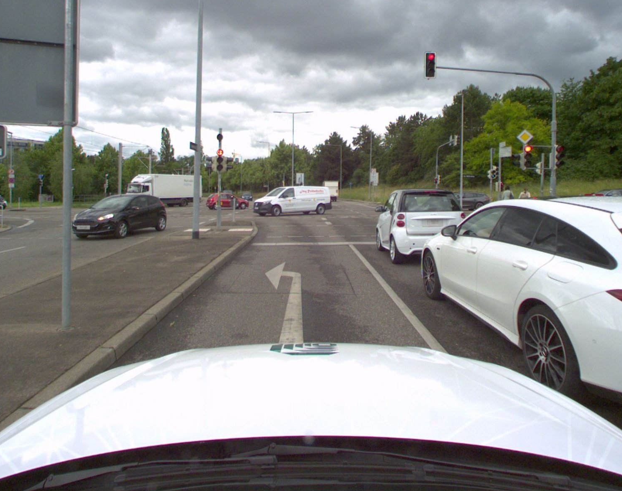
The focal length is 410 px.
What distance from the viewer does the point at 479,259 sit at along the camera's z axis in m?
4.19

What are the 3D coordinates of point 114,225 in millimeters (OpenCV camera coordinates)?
(-6447, -653, 13065)

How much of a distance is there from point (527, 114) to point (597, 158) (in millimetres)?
10119

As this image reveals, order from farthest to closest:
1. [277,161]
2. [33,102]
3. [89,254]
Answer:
1. [277,161]
2. [89,254]
3. [33,102]

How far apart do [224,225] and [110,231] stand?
5.55 m

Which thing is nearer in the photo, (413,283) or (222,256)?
(413,283)

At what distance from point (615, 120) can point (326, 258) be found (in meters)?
58.2

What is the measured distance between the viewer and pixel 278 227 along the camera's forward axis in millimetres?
16913

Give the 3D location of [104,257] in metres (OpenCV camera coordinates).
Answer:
(-4.51, 0.25, 8.82)

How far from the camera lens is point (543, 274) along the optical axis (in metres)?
3.11

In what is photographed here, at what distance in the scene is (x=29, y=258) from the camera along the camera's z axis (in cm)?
946

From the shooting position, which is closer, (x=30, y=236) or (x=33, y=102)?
(x=33, y=102)

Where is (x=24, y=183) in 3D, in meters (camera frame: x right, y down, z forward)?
(-38.28, -8.08, 52.22)

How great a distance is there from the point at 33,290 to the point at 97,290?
3.23 feet

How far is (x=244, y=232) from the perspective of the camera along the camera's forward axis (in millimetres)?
14793

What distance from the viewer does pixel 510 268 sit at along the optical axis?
3.57 m

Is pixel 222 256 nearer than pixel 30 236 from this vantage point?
Yes

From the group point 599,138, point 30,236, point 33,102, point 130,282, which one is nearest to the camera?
point 33,102

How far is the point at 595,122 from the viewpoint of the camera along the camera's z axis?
168ft

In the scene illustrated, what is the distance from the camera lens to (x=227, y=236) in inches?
495

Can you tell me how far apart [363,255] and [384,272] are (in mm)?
1906

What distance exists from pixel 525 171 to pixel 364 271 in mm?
52454

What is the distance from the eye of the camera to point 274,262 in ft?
28.7
